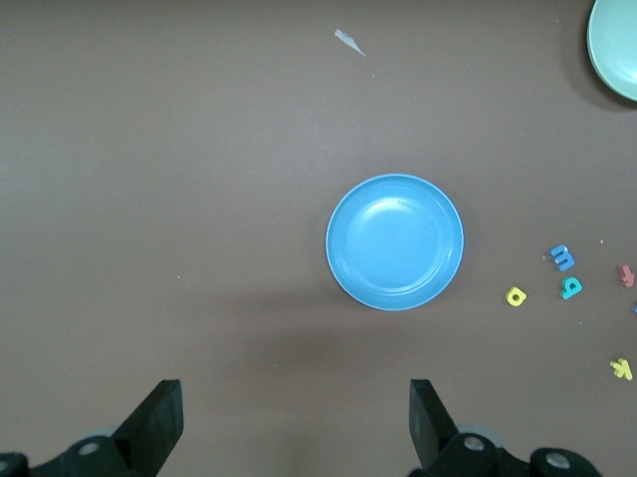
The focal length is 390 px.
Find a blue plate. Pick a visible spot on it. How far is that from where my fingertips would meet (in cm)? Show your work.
Where the fingertips would meet: at (297, 388), depth ≈ 16.4 cm
Blue plate: at (394, 242), depth ≈ 56.9 cm
Ahead = object depth − fingertip depth = 56.9 − 16.4 = 40.5 cm
Right of the fingertips ≈ 11.8 cm
Down from the fingertips ≈ -6.2 cm
Straight-line distance = √(ahead² + right² + down²) = √(40.5² + 11.8² + (-6.2)²) = 42.6 cm
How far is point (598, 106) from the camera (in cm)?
55.2
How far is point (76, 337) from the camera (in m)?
0.600
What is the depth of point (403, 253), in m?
0.571
